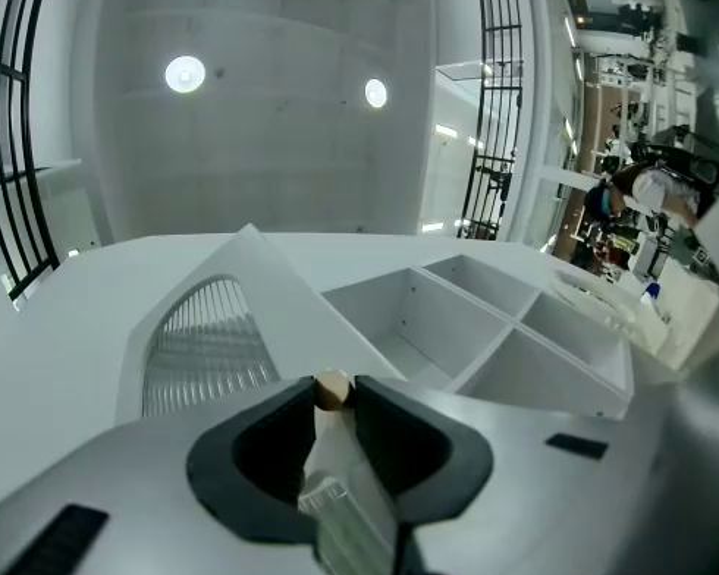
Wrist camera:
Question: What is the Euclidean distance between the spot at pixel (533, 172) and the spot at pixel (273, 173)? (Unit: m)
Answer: 4.94

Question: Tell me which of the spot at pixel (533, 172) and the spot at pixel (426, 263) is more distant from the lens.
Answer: spot at pixel (533, 172)

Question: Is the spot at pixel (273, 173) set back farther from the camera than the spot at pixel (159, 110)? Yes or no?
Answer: yes

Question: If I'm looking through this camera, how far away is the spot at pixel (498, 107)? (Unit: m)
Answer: 3.53

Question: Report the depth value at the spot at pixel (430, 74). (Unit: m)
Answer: 3.86

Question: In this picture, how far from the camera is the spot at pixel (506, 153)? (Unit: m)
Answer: 3.97

